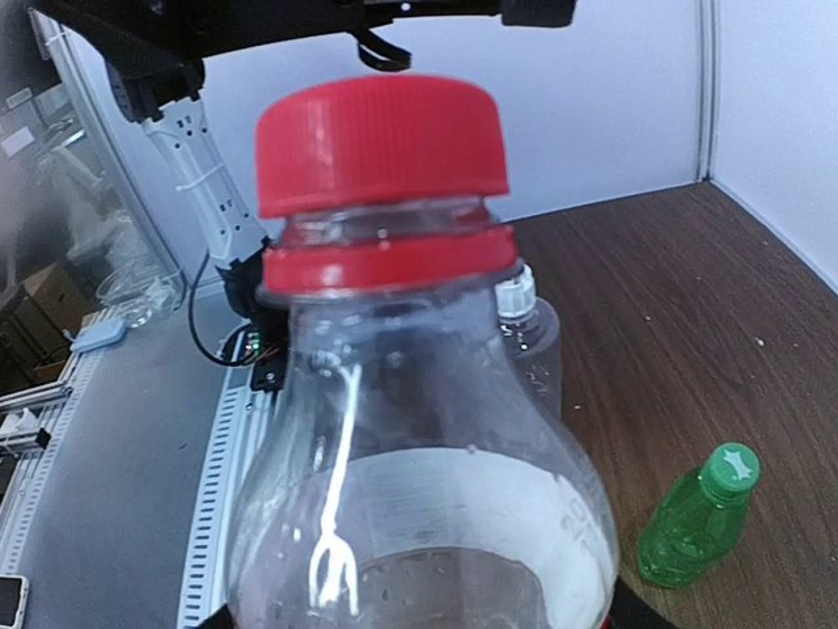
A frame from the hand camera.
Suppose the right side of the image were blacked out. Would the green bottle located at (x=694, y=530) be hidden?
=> yes
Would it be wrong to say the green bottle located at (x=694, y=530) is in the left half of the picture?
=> yes
